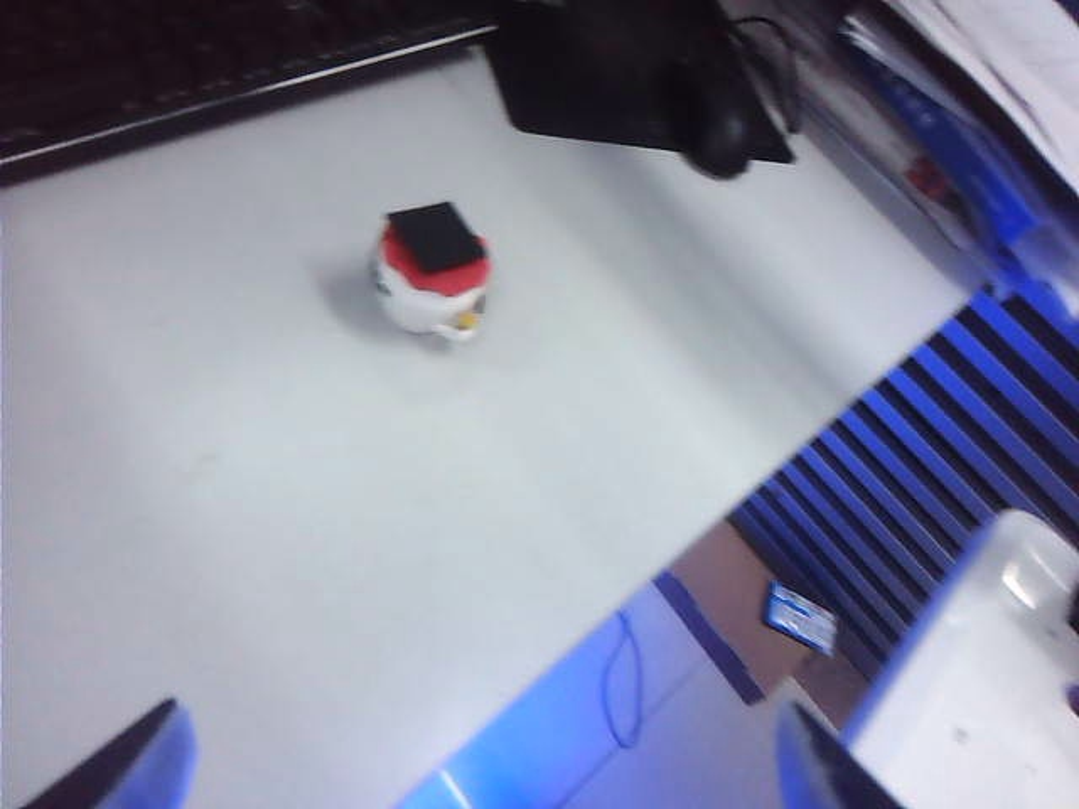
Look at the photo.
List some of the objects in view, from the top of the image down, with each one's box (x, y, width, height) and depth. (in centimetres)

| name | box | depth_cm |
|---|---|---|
| black keyboard | [0, 0, 494, 182] | 34.2 |
| black mouse pad | [484, 0, 308, 162] | 56.6 |
| black computer mouse | [661, 52, 93, 127] | 55.0 |
| black mouse pad | [388, 202, 96, 73] | 34.6 |
| red and white figurine | [371, 202, 120, 140] | 33.8 |

